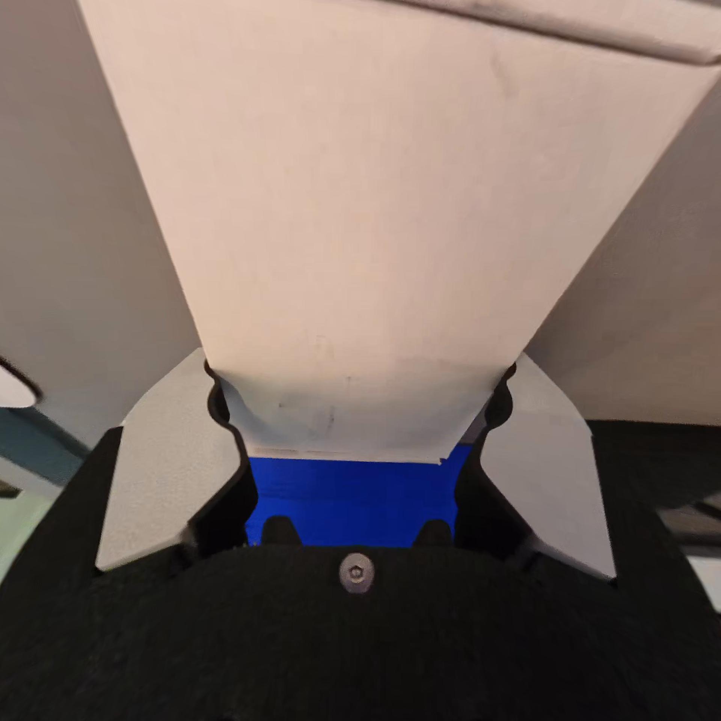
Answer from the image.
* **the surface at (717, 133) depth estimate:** 9.7 centimeters
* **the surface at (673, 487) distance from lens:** 24.4 centimeters
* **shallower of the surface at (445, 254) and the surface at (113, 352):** the surface at (445, 254)
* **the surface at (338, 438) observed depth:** 13.8 centimeters
